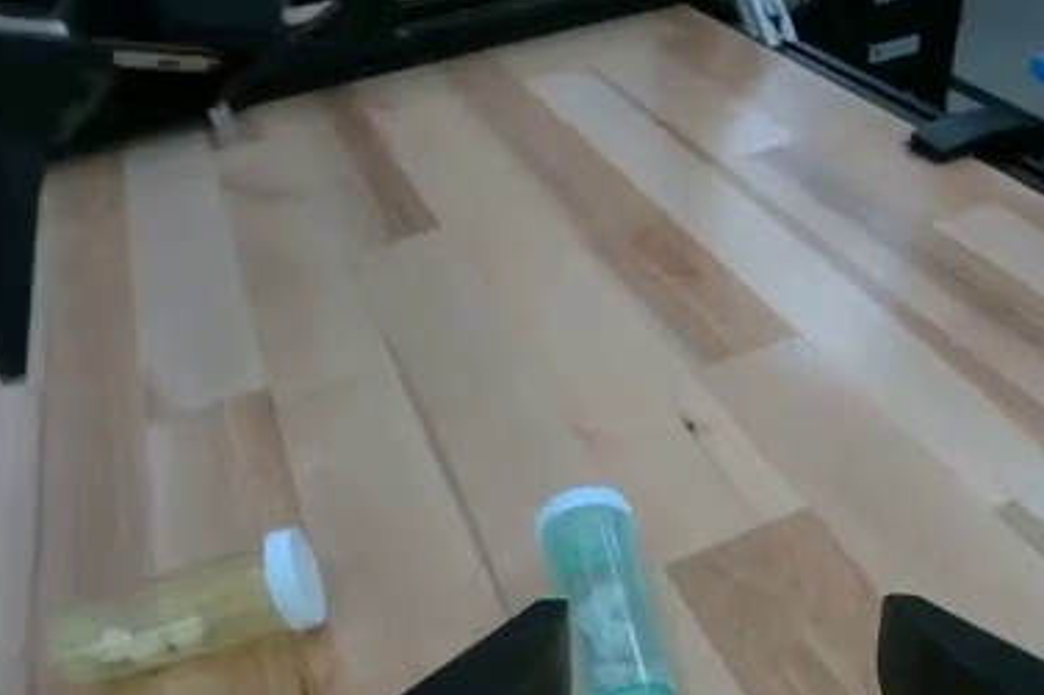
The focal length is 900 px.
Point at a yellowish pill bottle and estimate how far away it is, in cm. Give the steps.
Pixel: (231, 599)
Opposite edges: (50, 641), (318, 572)
Span in pixels = √((318 − 50)² + (641 − 572)²) = 277 px
True span ≈ 7.1 cm
Depth = focal length × true span ÷ span in pixels = 900 × 7.1 ÷ 277 = 23.1 cm
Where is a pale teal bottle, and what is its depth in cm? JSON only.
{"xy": [580, 524], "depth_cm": 23.0}
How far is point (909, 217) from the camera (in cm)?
37.4
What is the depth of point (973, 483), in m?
0.260
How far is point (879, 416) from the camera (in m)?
0.285
